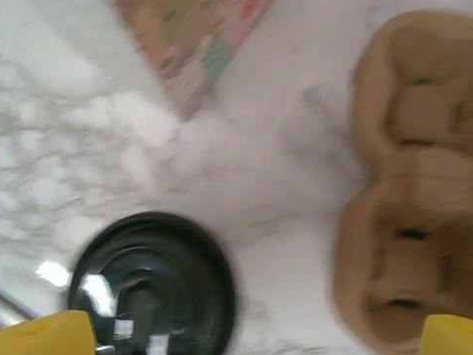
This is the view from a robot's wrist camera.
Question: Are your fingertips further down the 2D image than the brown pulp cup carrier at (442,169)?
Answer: yes

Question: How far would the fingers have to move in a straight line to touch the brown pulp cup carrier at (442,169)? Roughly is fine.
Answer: 18 centimetres

